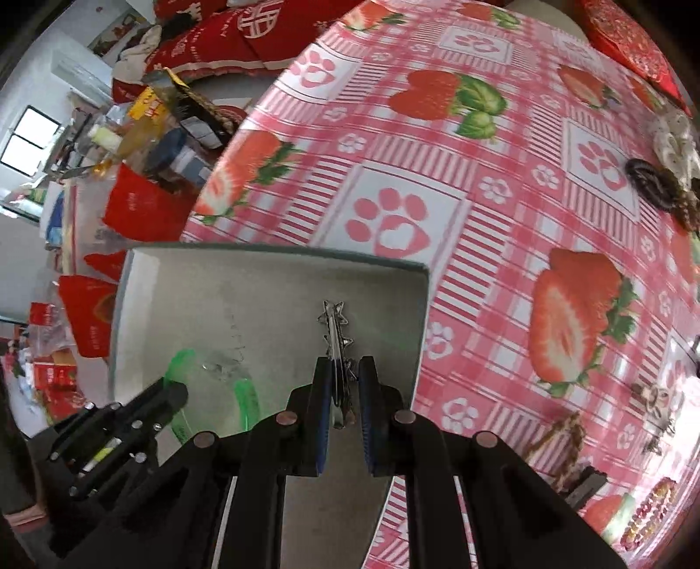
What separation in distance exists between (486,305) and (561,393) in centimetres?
6.7

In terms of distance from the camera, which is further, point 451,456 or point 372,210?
point 372,210

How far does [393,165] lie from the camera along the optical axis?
14.9 cm

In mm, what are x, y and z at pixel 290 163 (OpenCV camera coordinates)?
(-38, -97, 173)

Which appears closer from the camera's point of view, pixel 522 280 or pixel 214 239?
pixel 522 280

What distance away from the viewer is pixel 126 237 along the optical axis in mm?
259

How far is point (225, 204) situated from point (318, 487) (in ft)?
0.658

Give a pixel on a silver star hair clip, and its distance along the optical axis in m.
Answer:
(334,324), 0.130 m

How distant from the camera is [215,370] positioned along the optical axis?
14.7 centimetres

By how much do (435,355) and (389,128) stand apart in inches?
5.82

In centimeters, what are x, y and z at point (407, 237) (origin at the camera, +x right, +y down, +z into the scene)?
(3.5, -3.3, 14.0)

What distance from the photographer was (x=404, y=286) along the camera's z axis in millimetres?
124

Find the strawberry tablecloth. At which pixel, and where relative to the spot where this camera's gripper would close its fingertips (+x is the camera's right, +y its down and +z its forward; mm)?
[481, 184], offset (79, -103, 3)

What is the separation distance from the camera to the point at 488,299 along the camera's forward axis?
0.123 meters

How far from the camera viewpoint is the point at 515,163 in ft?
0.416

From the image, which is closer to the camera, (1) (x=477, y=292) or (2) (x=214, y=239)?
(1) (x=477, y=292)

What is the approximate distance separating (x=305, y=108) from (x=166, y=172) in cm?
33.8

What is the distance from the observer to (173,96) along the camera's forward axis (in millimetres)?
302

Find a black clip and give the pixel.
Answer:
(586, 477)

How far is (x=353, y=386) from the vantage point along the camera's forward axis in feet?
0.415
